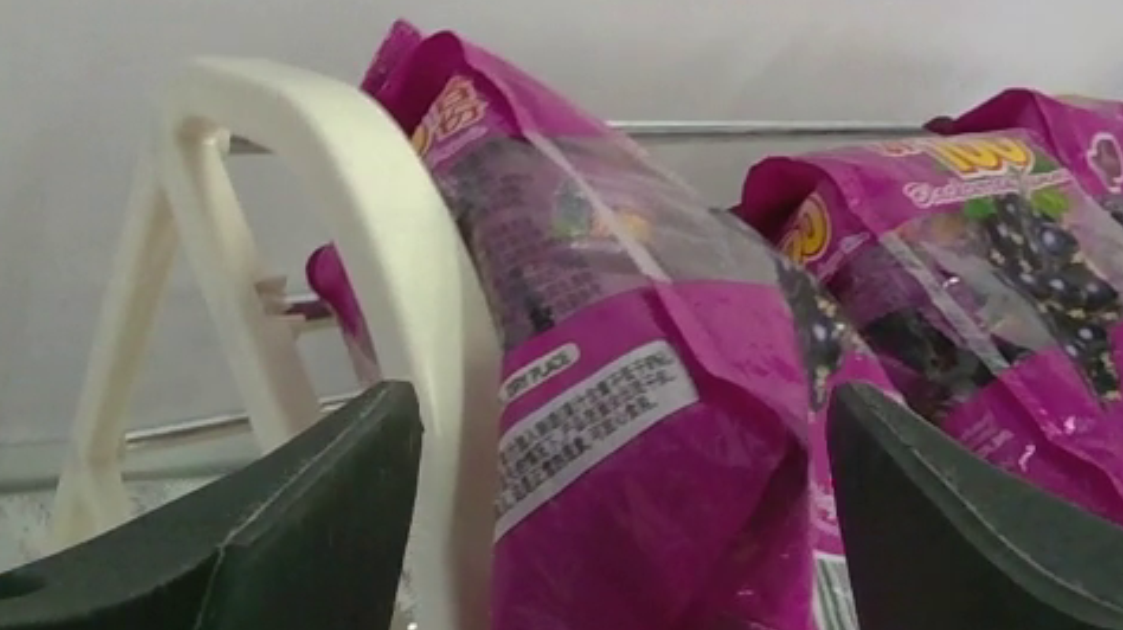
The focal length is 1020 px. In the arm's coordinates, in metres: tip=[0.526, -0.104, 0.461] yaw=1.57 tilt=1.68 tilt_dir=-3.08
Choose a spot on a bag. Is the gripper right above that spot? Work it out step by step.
Bag: pixel (652, 465)
Going straight down, the gripper lands at: (599, 423)
Offset right in the image ≈ 0.008 m
Offset up in the image ≈ -0.006 m
Image right, in the arm's axes = (cos(yaw), sin(yaw)) = (cos(1.57), sin(1.57)) = (0.001, 1.000)
Image up, in the arm's axes = (-sin(yaw), cos(yaw)) = (-1.000, 0.001)
Move = offset right * image right + offset up * image up = 0.008 * (0.001, 1.000) + (-0.006) * (-1.000, 0.001) = (0.006, 0.008) m
Target = tip + move = (0.526, -0.104) + (0.006, 0.008) = (0.532, -0.096) m
Length of the move = sqrt(0.006^2 + 0.008^2) = 0.010 m
Lined up (within 0.02 m)? 0.010 < 0.02, so yes
